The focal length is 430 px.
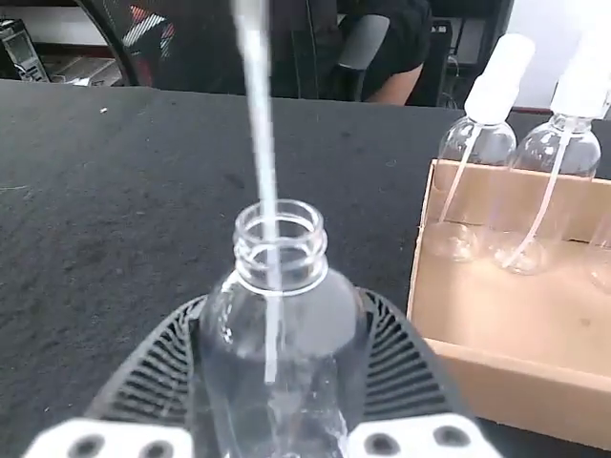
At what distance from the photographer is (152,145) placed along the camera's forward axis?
400 millimetres

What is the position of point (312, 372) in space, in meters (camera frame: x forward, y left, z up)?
(0.107, -0.003, -0.037)

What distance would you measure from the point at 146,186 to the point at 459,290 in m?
0.25

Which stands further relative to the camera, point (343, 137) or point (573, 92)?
point (343, 137)

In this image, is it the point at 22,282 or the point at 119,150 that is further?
the point at 119,150

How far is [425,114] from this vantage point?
15.93 inches

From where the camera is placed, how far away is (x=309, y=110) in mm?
432

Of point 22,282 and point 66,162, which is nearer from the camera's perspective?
point 22,282

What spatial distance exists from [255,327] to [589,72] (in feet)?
0.75

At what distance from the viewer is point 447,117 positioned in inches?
15.71

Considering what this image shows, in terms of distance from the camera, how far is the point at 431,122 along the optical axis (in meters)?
0.40

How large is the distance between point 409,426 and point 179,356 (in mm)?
54

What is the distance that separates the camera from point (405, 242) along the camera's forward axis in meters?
0.30

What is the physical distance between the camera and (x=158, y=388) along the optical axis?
0.09 metres

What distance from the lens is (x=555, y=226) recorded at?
0.937ft

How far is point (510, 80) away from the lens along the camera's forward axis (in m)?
0.24

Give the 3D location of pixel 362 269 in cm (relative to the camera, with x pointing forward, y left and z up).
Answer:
(28.7, -4.1, -3.1)

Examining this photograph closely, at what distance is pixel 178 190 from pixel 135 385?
275mm

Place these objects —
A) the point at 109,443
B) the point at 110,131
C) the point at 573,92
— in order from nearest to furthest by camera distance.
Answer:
the point at 109,443, the point at 573,92, the point at 110,131

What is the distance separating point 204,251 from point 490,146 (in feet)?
0.66

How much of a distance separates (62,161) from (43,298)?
6.20 inches

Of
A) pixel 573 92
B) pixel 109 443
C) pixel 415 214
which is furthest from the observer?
pixel 415 214

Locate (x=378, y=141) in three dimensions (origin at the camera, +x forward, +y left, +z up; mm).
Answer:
(383, -69, 72)
